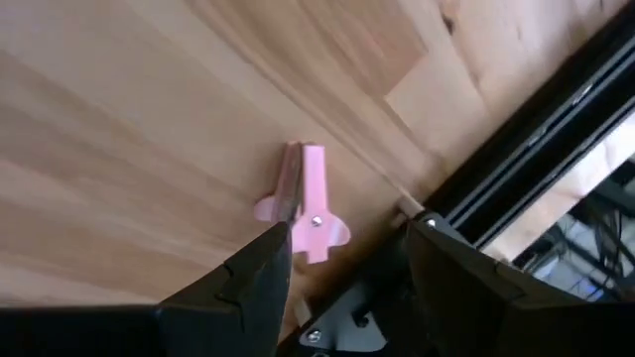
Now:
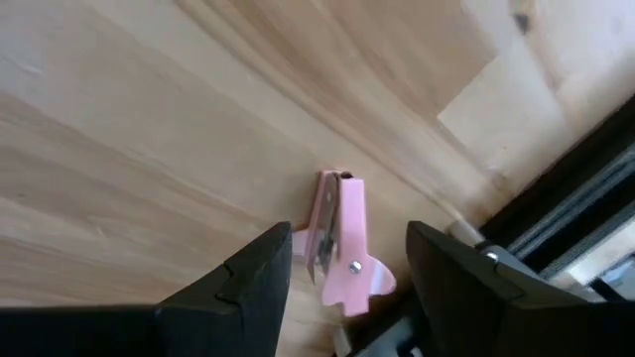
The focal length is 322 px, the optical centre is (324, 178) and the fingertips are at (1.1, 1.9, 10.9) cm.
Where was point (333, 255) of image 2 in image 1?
[299, 209]
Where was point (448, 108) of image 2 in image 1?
[393, 92]
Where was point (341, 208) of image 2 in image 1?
[304, 171]
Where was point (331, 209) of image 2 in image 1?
[296, 174]
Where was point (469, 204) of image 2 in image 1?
[413, 179]
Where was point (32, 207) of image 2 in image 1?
[19, 165]
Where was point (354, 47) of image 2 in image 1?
[318, 35]
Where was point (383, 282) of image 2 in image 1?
[341, 235]
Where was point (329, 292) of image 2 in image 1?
[295, 241]
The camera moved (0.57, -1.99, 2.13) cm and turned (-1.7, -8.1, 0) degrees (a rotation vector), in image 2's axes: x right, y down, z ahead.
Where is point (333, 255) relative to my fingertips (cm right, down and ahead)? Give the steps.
Match in image 1: (299, 209)
Lens distortion: small
Without the rotation = (299, 209) rotated by (1.7, 8.1, 0) degrees = (345, 199)
Parallax in y = 199 - 255 = -56 px
Pixels from centre = 199 - 178 = 21 px
Depth = (focal length * move down - pixels from centre * move ahead) / parallax = (322 * (-1.99) - 21 * 2.13) / (-56) = (-640.78 - 44.73) / (-56) = -685.51 / (-56) = 12.2 cm
Right of the camera = (x - centre x) * depth / focal length = (333 - 324) * 12.2 / 322 = 0.3 cm
Down from the camera = (y - centre y) * depth / focal length = (255 - 178) * 12.2 / 322 = 2.9 cm
From the fingertips = (right, down, depth) - fingertips = (0.3, 2.9, 12.2) - (1.1, 1.9, 10.9) = (-0.8, 1.0, 1.3) cm
Is that point where the fingertips would close? maybe
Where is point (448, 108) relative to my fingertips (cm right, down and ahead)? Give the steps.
Match in image 1: (393, 92)
Lens distortion: small
Without the rotation = (393, 92) rotated by (1.7, 8.1, 0) degrees = (443, 78)
Parallax in y = 78 - 108 = -30 px
Pixels from centre = 78 - 178 = -100 px
Depth = (focal length * move down - pixels from centre * move ahead) / parallax = (322 * (-1.99) - (-100) * 2.13) / (-30) = (-640.78 - (-213)) / (-30) = -427.78 / (-30) = 14.3 cm
Right of the camera = (x - centre x) * depth / focal length = (448 - 324) * 14.3 / 322 = 5.5 cm
Down from the camera = (y - centre y) * depth / focal length = (108 - 178) * 14.3 / 322 = -3.1 cm
From the fingertips = (right, down, depth) - fingertips = (5.5, -3.1, 14.3) - (1.1, 1.9, 10.9) = (4.4, -5.0, 3.4) cm
Is that point where the fingertips would close? no
